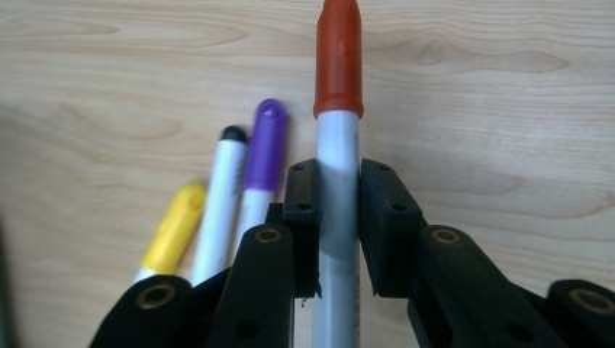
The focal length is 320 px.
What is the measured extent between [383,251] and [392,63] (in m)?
0.116

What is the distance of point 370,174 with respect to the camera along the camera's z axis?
9.3 centimetres

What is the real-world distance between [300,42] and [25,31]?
0.721 ft

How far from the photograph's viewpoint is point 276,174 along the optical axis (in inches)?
5.97

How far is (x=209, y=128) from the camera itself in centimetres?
17.9

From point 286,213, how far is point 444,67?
0.122 meters

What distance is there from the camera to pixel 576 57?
0.141 metres

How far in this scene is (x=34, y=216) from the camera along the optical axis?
0.647 feet

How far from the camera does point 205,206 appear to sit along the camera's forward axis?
0.157 meters

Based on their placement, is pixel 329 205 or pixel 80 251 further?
pixel 80 251

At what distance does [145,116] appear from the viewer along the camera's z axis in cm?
19.2

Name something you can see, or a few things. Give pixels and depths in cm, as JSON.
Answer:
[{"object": "red-capped marker", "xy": [337, 109], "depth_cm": 10.3}]

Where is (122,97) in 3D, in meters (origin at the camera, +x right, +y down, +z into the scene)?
(-0.118, -0.048, 0.200)

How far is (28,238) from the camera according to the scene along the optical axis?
0.639ft

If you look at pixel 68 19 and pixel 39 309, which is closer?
pixel 39 309

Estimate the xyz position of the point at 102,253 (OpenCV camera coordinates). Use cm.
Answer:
(-11.7, 4.6, 18.0)

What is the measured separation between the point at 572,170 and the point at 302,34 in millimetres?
145

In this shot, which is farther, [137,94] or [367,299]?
[137,94]
